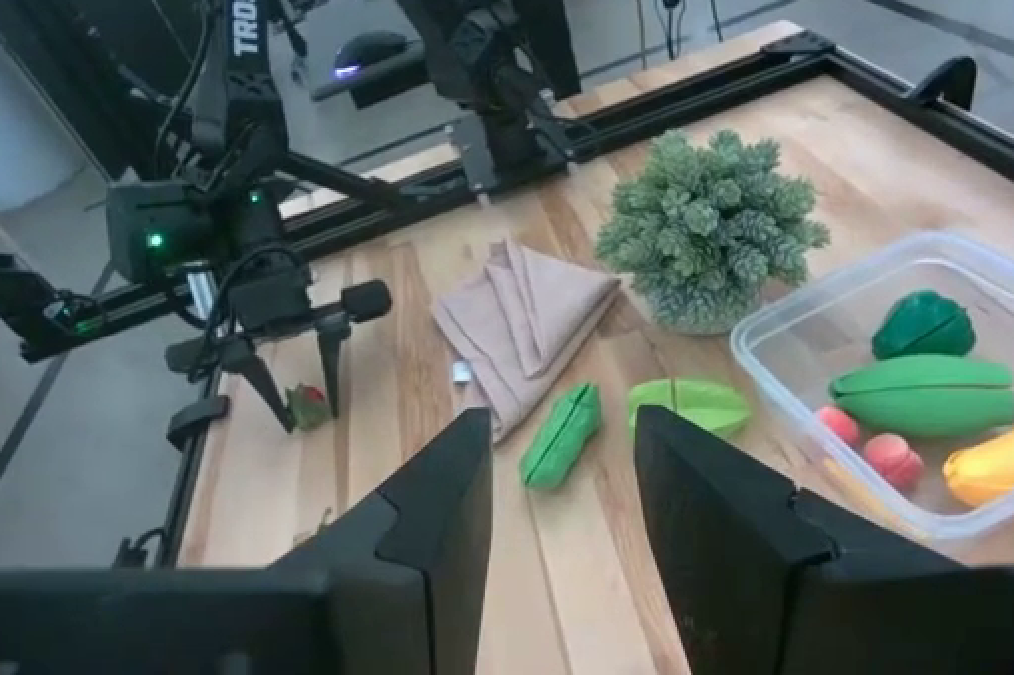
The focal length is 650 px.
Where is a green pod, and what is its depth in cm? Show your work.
Position in the image: (921, 396)
Edges: (923, 356), (923, 438)
Apparent span = 438 - 356 = 82 px
Actual span: about 4.7 cm
Distance = focal length * actual span / apparent span = 650 * 4.7 / 82 = 37.3 cm
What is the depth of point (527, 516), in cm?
43.1
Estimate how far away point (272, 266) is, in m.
0.513
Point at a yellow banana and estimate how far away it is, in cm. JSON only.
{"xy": [1001, 464], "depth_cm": 32.8}
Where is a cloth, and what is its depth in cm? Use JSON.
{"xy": [521, 314], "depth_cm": 55.0}
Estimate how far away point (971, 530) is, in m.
0.281
